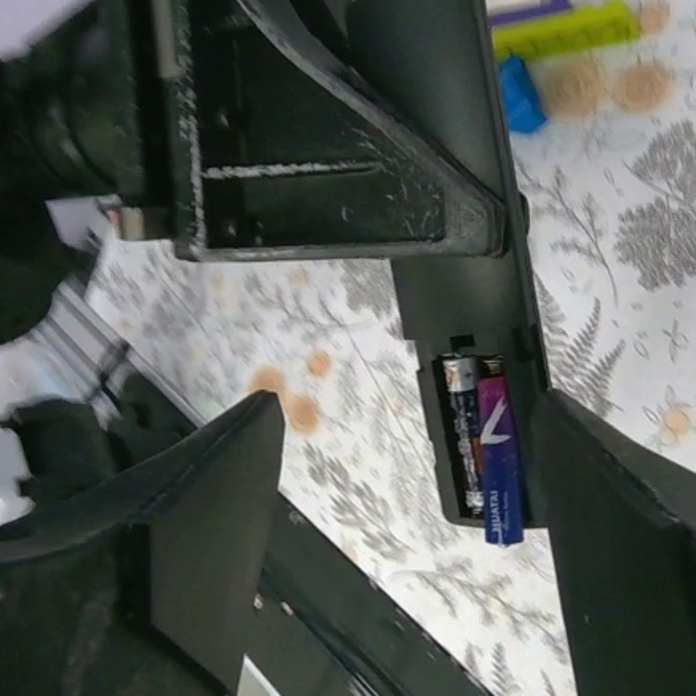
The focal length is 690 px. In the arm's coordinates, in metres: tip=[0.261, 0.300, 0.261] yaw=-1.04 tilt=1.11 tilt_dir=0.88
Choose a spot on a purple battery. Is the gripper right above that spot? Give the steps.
Purple battery: at (500, 455)
Going straight down, the gripper lands at: (489, 405)
Error right in the picture ~ 0.002 m
Error up in the picture ~ -0.013 m
Picture right, in the arm's axes = (cos(yaw), sin(yaw)) = (cos(-1.04), sin(-1.04)) = (0.506, -0.862)
Picture up, in the arm's axes = (-sin(yaw), cos(yaw)) = (0.862, 0.506)
Move = error right * picture right + error up * picture up = 0.002 * (0.506, -0.862) + (-0.013) * (0.862, 0.506) = (-0.010, -0.008) m
New position = tip + move = (0.261, 0.300) + (-0.010, -0.008) = (0.251, 0.292) m
Distance to move = sqrt((-0.010)**2 + (-0.008)**2) = 0.013 m
Lined up (within 0.02 m)? 0.013 < 0.02, so yes
